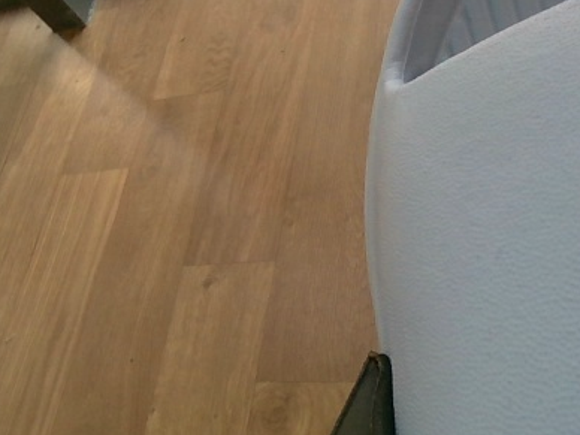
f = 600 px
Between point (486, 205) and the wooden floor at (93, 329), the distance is six hundred forty-six millimetres.
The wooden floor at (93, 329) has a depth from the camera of six hundred fifty-eight millimetres.
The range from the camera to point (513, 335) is sixty-three millimetres.
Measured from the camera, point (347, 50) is seven hundred seven millimetres away.
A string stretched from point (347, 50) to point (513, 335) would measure six hundred seventy-eight millimetres.
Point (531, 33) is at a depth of seventy-one millimetres.
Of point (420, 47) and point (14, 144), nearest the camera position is point (420, 47).
